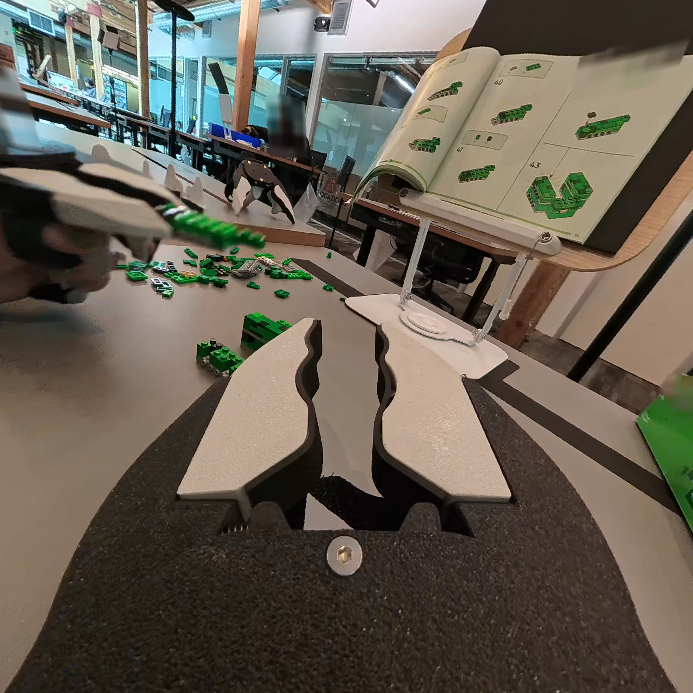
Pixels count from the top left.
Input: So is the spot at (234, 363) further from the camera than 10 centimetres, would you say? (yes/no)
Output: yes
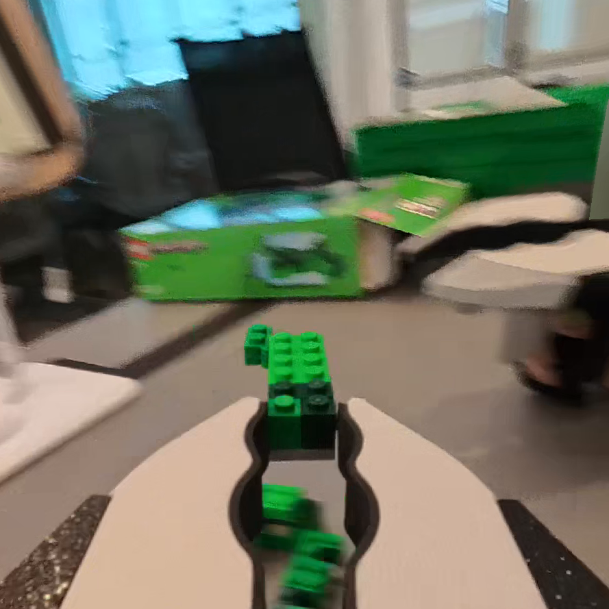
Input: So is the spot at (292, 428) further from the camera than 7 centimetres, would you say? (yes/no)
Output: yes
